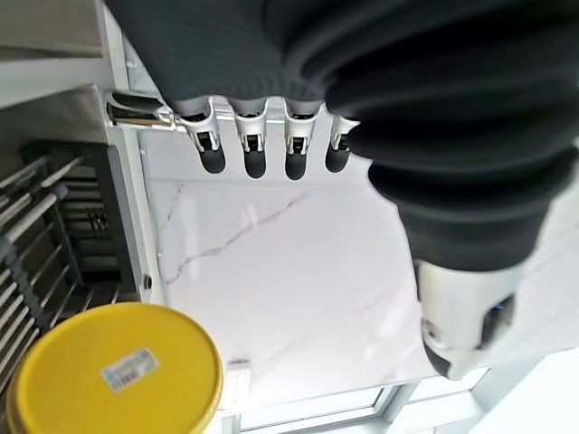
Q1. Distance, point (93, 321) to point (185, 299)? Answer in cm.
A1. 40.0cm

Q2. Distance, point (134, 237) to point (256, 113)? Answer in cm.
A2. 33.7cm

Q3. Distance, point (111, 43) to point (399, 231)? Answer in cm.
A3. 63.2cm

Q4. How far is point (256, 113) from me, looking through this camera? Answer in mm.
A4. 139mm

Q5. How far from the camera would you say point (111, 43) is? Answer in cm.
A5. 28.6cm

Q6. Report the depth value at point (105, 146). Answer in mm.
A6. 319mm

